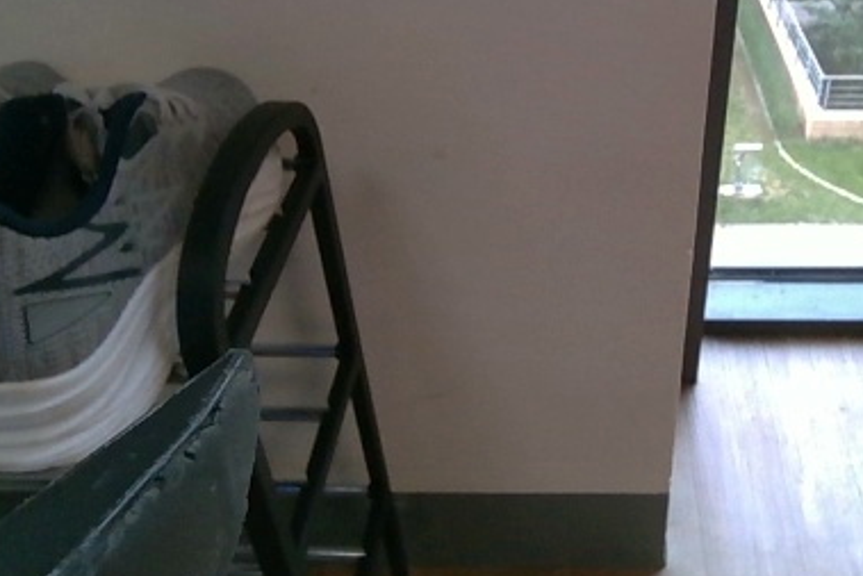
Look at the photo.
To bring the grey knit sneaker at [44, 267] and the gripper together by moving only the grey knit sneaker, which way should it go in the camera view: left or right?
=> Right
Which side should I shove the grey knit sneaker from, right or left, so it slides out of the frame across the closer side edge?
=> Right
